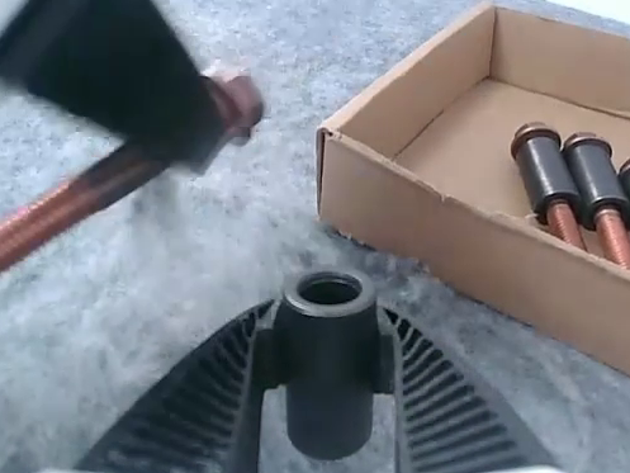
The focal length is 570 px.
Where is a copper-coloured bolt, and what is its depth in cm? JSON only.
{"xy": [548, 181], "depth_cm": 22.4}
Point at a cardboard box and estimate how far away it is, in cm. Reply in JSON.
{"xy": [430, 140], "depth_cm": 26.7}
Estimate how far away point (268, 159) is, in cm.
24.9
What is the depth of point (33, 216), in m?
0.118
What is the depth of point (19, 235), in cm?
11.7
